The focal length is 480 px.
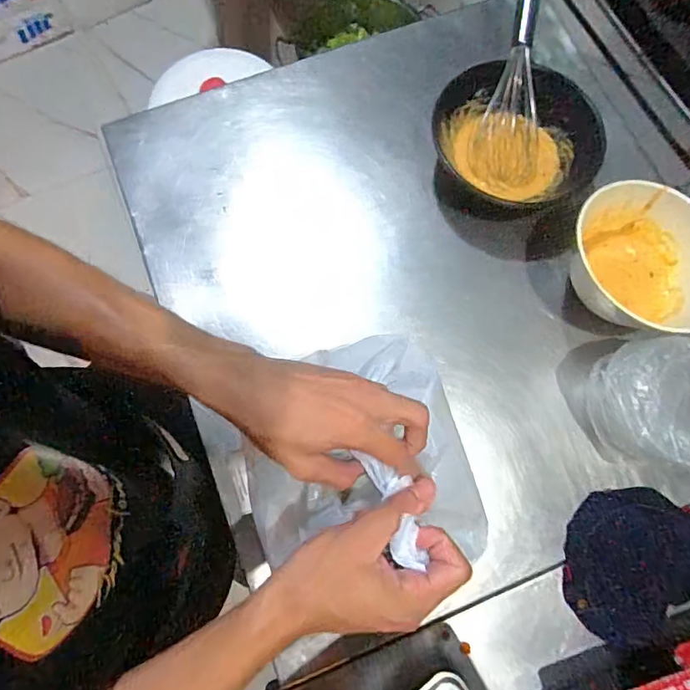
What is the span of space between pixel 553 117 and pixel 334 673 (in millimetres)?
668

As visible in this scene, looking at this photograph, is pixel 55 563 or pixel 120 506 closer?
pixel 55 563

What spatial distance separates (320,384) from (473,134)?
17.13 inches

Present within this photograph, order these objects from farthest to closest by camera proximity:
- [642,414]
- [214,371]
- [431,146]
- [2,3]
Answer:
[2,3]
[431,146]
[642,414]
[214,371]

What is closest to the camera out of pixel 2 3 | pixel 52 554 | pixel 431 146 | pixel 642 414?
pixel 52 554

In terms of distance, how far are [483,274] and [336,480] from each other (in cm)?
37.1

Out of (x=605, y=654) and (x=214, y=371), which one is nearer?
(x=214, y=371)

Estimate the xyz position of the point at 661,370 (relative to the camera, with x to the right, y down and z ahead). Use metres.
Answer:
(0.285, 0.022, 0.440)

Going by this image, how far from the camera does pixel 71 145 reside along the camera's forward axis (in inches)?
65.74

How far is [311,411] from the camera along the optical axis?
318mm

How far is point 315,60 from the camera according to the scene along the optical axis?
648mm

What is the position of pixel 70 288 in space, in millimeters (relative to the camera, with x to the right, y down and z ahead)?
(-192, -40, 333)

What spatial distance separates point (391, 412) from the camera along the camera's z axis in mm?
328

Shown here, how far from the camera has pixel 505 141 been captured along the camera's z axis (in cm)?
59.0

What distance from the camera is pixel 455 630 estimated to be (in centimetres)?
50.3

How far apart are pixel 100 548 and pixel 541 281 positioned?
526mm

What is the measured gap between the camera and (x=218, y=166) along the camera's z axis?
616 mm

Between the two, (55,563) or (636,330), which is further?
(636,330)

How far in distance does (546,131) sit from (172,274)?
1.615ft

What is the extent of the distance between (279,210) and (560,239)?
343 mm

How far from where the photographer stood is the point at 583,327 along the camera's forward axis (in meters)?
0.568

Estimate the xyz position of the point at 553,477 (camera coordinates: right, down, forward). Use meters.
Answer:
(0.230, 0.147, 0.541)

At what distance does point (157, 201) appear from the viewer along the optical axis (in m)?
0.613
